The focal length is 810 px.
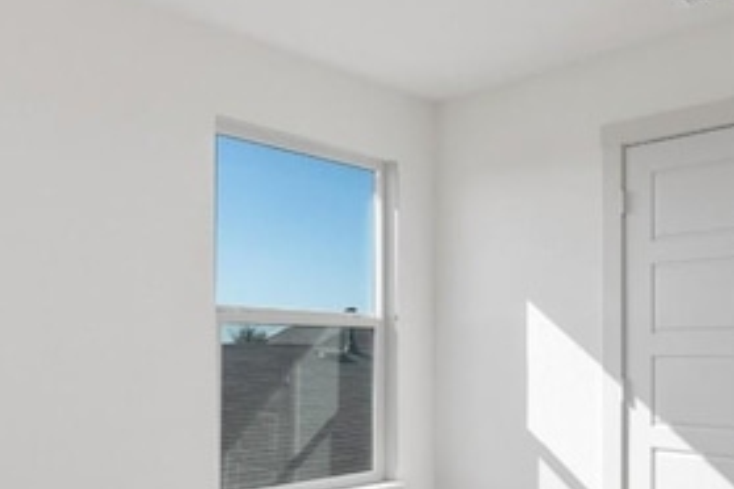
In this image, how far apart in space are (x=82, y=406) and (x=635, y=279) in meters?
2.12

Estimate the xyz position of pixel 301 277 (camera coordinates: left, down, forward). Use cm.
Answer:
(27, 16, 373)

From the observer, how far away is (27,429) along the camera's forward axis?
2843mm

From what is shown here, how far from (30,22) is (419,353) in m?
2.08

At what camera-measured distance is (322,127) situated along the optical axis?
3.77 meters

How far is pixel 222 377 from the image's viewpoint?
11.3ft

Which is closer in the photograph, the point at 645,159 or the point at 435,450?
the point at 645,159

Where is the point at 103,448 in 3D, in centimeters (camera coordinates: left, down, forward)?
(90, 73, 300)

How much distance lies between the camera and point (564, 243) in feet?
11.6

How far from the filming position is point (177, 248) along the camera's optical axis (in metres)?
3.29

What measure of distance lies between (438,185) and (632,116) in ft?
3.81

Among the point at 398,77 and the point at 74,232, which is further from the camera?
the point at 398,77

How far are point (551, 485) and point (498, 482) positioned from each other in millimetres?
313

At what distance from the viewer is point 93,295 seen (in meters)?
3.05

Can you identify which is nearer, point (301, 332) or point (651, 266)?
point (651, 266)

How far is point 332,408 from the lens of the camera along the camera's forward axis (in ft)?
12.4

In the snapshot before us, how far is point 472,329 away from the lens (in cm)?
391

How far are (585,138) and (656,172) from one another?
409 millimetres

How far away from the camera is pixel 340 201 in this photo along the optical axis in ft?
12.9

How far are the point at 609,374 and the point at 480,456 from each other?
87 centimetres

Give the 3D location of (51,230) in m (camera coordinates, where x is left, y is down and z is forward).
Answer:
(1.02, -0.03, 2.99)
